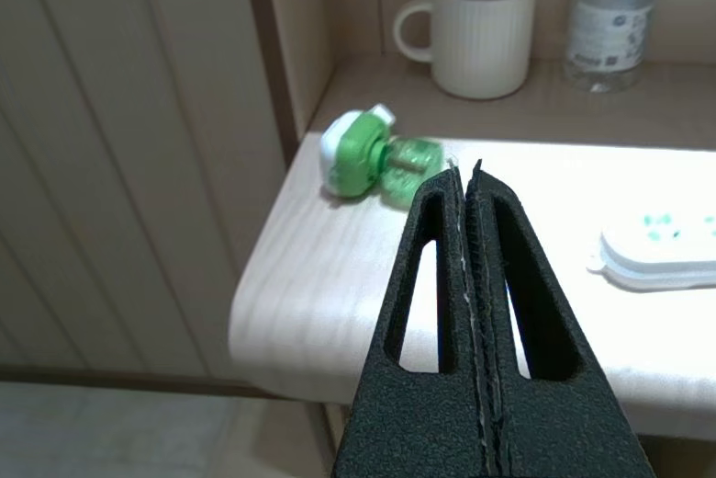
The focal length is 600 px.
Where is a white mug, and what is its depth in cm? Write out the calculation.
Position in the image: (480, 3)
Opposite edges: (393, 23), (532, 35)
Span in the image = √((532 - 393)² + (35 - 23)²) = 140 px
Physical span ≈ 12.2 cm
Depth = focal length × physical span / span in the image = 600 × 12.2 / 140 = 52.3 cm
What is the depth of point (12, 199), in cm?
89.7
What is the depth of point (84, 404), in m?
1.246
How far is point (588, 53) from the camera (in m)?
0.521
